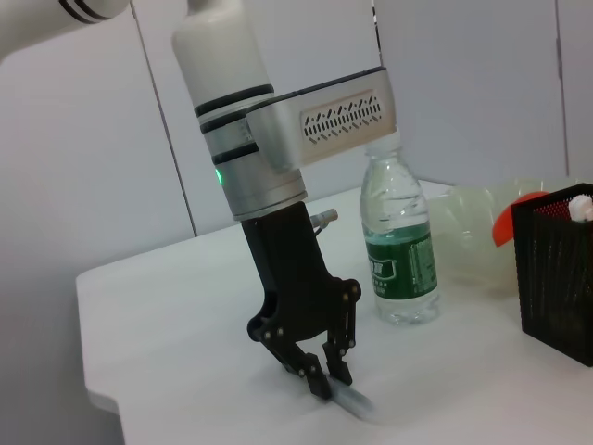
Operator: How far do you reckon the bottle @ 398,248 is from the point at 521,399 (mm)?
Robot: 158 mm
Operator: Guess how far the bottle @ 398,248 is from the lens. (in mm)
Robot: 498 mm
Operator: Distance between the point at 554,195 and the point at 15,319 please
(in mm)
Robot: 793 mm
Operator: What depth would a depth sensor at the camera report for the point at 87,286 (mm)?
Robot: 818 mm
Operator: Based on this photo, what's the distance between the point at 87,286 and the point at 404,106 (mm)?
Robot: 601 mm
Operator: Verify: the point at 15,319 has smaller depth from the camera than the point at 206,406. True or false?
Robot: false
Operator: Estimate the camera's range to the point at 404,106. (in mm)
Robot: 994 mm
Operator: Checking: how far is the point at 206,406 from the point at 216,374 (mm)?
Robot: 47 mm
